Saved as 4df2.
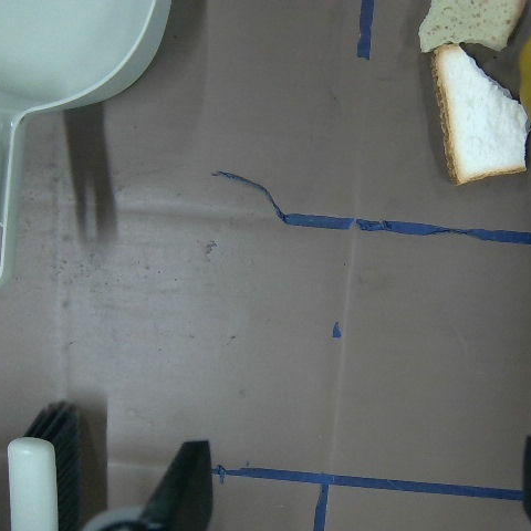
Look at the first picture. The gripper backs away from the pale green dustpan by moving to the right.
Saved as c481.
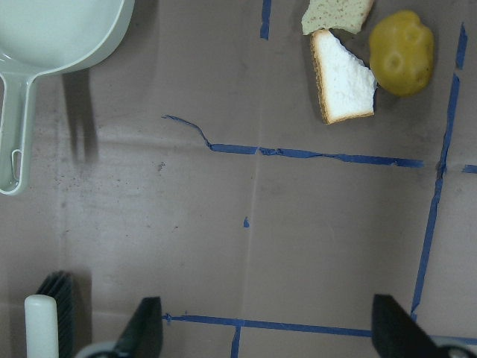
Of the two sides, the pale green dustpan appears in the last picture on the left.
